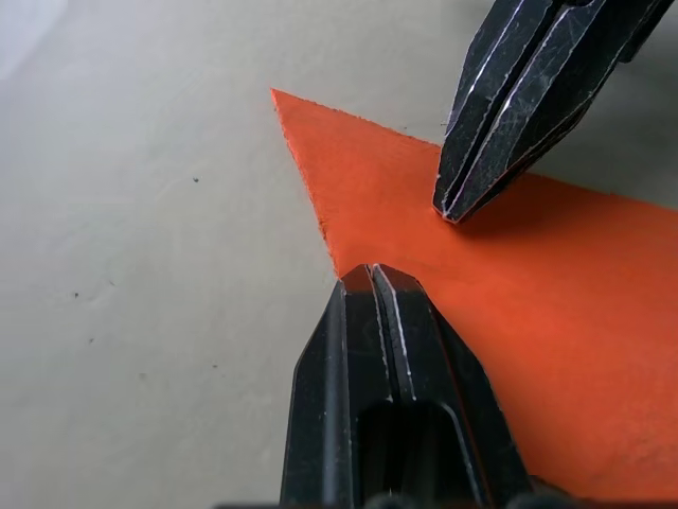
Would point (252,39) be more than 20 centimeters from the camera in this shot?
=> nope
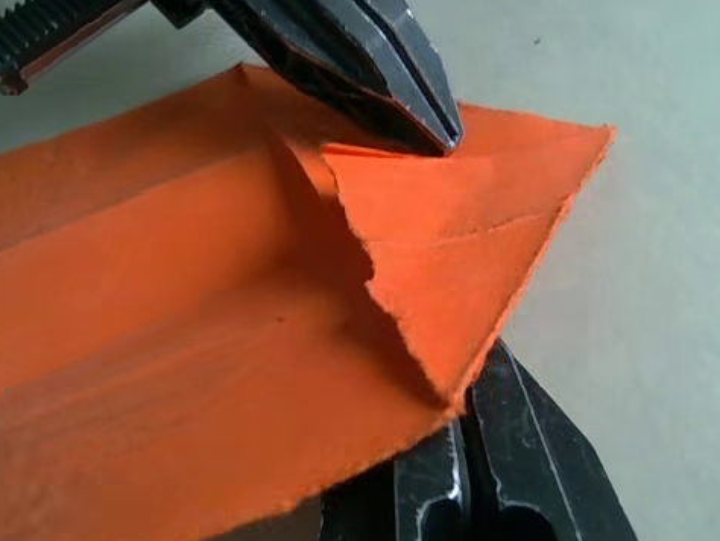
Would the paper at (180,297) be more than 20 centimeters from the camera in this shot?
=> nope
